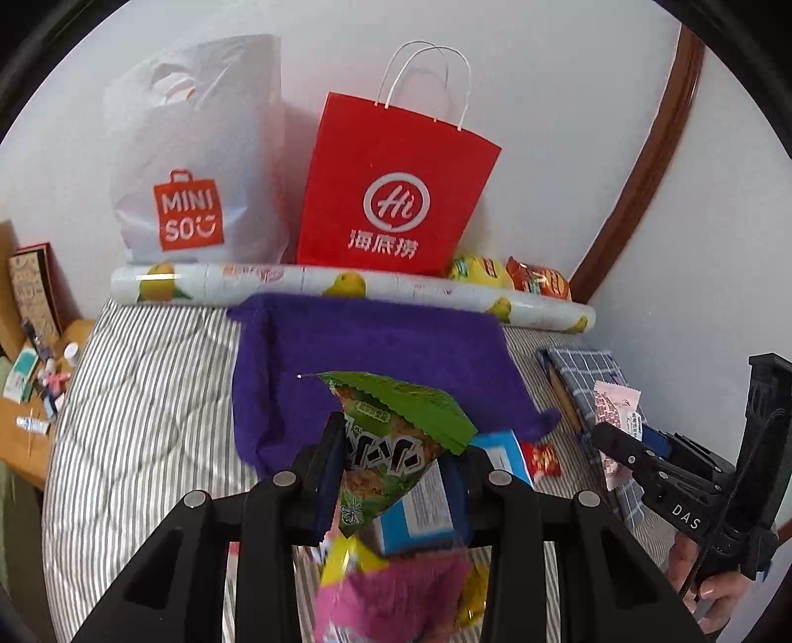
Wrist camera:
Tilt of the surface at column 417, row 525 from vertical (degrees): 86
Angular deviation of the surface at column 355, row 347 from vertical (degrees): 88
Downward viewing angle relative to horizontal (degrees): 39
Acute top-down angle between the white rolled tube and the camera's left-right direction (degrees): 13
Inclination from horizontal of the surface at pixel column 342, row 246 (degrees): 90
